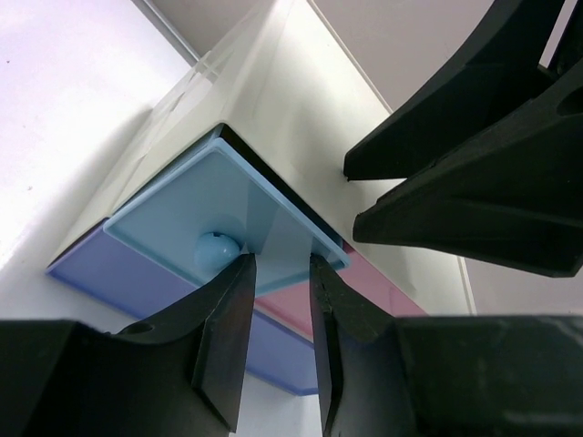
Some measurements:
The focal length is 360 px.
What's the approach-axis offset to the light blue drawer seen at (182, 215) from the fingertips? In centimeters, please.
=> 0.5
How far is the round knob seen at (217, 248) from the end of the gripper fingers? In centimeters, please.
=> 2.7
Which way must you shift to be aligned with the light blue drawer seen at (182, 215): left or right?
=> left
